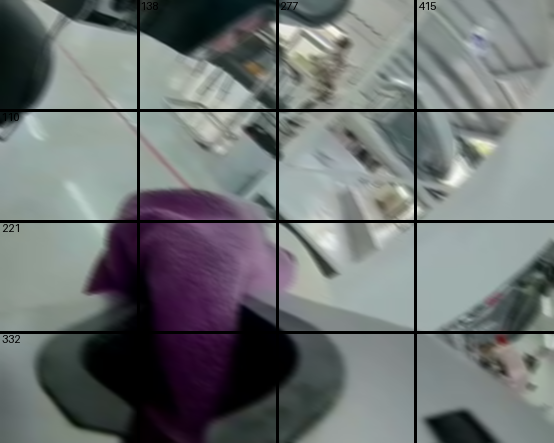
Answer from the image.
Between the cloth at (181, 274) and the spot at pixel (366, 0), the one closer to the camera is the cloth at (181, 274).
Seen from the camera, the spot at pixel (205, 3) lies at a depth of 8.5 centimetres.
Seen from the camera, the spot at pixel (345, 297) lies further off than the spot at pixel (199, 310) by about 68.0 centimetres.
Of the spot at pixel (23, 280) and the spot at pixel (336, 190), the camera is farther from the spot at pixel (336, 190).
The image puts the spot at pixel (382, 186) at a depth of 342.9 centimetres.
